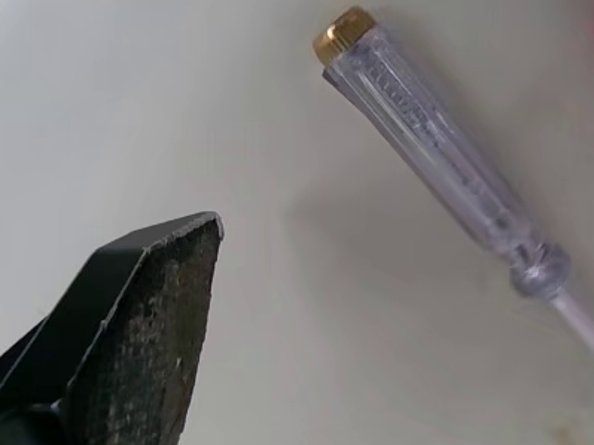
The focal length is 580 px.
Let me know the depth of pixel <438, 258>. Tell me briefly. Seen from the camera, pixel <438, 258> lies at a depth of 11.7 centimetres.
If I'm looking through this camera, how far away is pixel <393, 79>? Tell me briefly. Pixel <393, 79> sits 10.9 centimetres from the camera.
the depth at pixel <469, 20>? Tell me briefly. Pixel <469, 20> lies at roughly 10.7 centimetres from the camera.
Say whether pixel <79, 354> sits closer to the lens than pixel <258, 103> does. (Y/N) Y.
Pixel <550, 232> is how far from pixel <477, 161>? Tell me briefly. Pixel <550, 232> lies at a distance from pixel <477, 161> of about 2.2 centimetres.
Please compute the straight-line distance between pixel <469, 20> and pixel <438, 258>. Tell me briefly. A string stretched from pixel <469, 20> to pixel <438, 258> would measure 4.8 centimetres.
